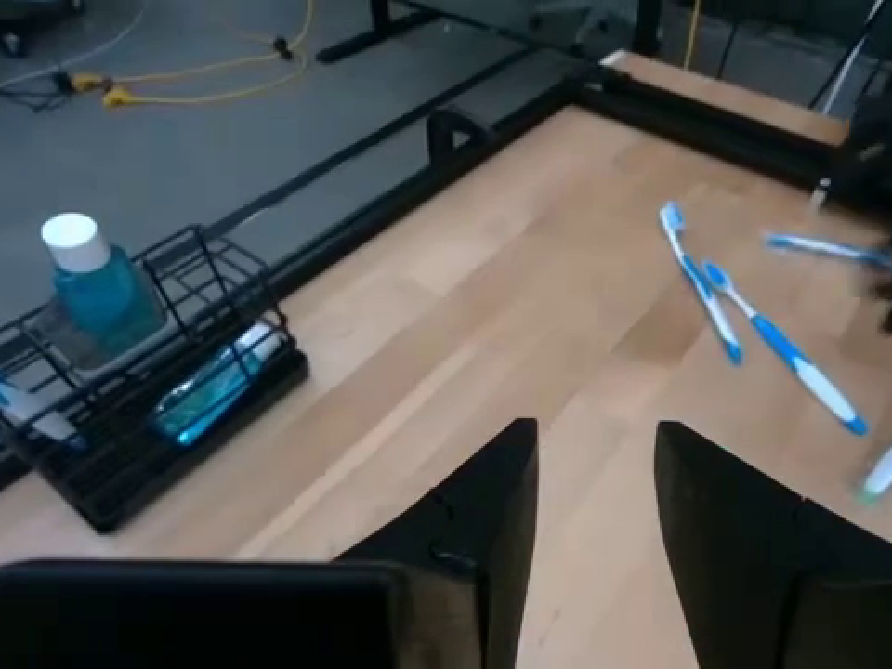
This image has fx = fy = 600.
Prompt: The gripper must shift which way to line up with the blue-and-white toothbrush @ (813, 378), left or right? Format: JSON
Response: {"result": "right"}

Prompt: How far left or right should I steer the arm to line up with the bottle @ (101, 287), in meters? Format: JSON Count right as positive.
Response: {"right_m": -0.248}

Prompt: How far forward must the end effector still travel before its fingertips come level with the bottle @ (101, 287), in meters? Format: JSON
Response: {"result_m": 0.215}

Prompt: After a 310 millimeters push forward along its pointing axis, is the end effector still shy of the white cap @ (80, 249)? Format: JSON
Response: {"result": false}

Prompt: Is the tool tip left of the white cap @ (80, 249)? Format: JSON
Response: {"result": false}

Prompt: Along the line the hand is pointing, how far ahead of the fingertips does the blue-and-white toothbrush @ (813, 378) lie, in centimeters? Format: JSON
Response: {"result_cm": 31.3}

